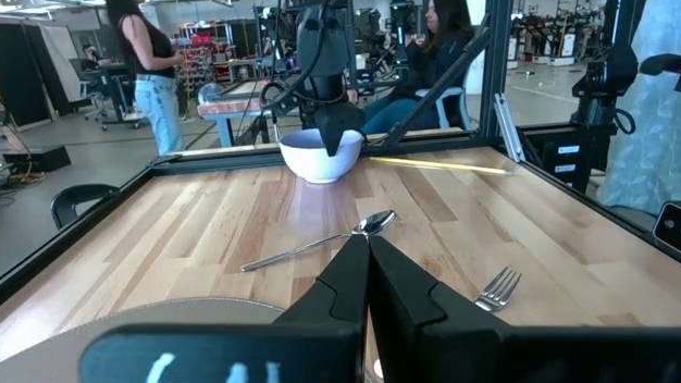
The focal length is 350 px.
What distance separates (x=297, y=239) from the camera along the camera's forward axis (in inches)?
18.20

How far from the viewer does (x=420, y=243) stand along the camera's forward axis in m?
0.431

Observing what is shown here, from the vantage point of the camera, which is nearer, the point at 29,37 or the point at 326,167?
the point at 326,167

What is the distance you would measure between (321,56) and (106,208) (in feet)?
1.453

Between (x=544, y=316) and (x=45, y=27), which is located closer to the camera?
(x=544, y=316)

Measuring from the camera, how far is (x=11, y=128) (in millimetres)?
3653

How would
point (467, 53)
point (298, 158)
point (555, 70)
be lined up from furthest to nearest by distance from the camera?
point (555, 70)
point (467, 53)
point (298, 158)

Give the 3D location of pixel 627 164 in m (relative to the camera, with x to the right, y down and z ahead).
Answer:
(1.603, -0.149, 1.955)

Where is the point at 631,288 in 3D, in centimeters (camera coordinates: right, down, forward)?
(27.6, 9.3, 33.1)

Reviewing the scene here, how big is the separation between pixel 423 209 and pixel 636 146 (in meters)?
2.043

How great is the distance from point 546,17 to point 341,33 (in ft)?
14.798

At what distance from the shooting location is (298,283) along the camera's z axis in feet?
1.237

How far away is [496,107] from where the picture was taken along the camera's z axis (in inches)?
27.48

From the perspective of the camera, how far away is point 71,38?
3954 mm

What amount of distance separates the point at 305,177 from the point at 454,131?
37.7 centimetres

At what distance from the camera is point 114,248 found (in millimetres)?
474

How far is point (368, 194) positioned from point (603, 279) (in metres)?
0.326

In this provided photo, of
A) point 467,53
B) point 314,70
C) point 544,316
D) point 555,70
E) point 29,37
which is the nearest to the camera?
point 544,316

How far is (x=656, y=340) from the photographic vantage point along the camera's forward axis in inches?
1.38

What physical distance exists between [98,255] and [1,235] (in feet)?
8.808

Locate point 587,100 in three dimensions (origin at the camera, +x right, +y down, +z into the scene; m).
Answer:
(0.522, -0.192, 0.739)

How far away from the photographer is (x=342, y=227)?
0.481 m
